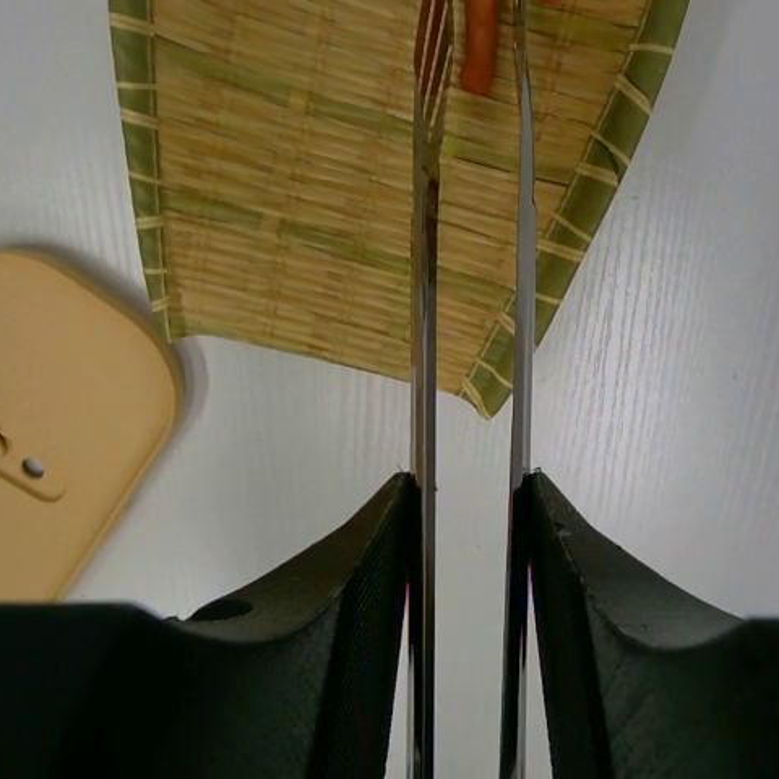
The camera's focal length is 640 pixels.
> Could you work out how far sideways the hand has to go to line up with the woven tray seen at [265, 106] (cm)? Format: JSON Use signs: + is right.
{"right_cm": -7.0}
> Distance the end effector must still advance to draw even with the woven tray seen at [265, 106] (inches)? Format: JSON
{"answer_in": 5.2}
